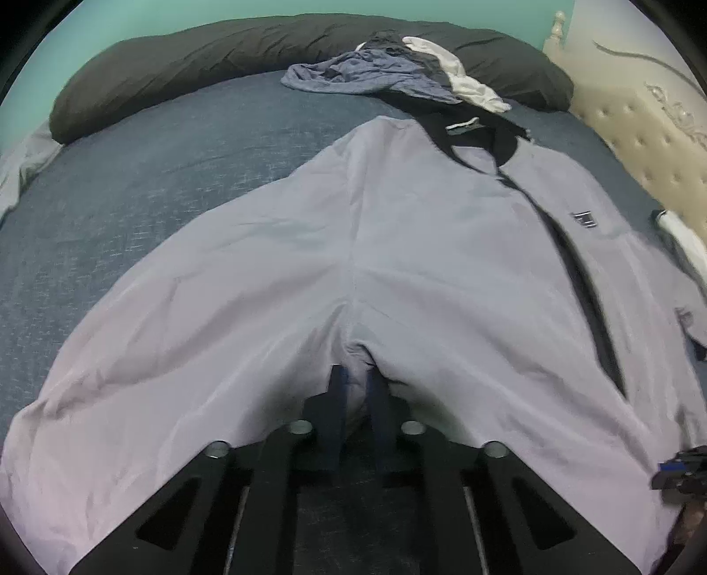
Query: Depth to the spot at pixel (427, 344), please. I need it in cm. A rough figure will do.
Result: about 13 cm
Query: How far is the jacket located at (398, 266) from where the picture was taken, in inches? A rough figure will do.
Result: about 6 in
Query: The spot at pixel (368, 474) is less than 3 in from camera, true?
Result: no
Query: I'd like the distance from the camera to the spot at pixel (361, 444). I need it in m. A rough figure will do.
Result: about 0.13 m
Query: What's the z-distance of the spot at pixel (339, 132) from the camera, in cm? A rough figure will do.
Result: about 30 cm
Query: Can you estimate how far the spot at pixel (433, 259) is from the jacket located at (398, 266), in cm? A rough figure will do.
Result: about 3 cm
